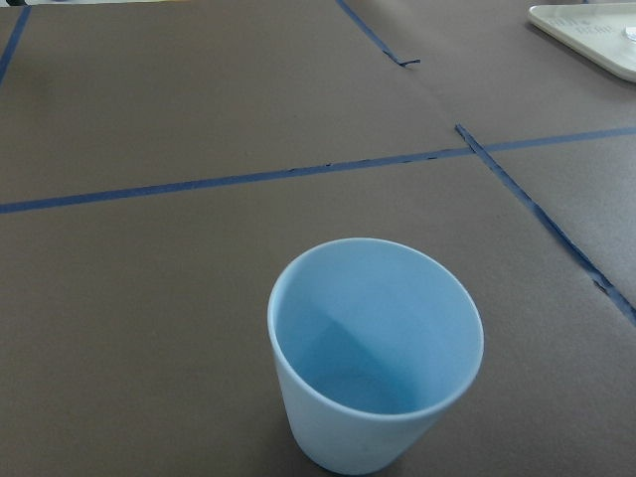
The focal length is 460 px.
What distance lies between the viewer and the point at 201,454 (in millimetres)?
207

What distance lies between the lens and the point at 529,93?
18.97 inches

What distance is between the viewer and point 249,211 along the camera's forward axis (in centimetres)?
32.4

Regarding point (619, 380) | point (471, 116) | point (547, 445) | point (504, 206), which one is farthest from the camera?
point (471, 116)

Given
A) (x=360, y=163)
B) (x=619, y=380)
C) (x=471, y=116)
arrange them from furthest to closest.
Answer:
(x=471, y=116)
(x=360, y=163)
(x=619, y=380)

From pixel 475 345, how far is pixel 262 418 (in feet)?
0.369

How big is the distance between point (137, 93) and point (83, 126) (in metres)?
0.067

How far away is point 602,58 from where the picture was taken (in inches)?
21.08

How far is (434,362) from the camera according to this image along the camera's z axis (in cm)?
19.2

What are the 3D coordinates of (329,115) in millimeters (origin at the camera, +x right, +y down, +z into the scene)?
(10, -115, 423)

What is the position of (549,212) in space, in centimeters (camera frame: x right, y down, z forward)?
(17.2, -2.2, 34.4)

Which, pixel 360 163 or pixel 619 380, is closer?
pixel 619 380

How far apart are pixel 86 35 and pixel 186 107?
0.204 meters

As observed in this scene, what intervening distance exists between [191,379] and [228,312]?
0.143ft

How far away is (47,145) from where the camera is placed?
0.364 metres

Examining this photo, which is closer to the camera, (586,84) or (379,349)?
(379,349)

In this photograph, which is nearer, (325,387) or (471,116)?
(325,387)

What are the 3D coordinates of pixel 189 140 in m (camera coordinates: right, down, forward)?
(-0.107, -0.083, 0.381)

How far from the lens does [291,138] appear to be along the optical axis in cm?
39.2

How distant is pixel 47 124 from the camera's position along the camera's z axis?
1.261 ft

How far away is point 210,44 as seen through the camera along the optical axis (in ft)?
1.698

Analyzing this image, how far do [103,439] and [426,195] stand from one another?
0.260 m

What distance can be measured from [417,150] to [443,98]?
0.103 m
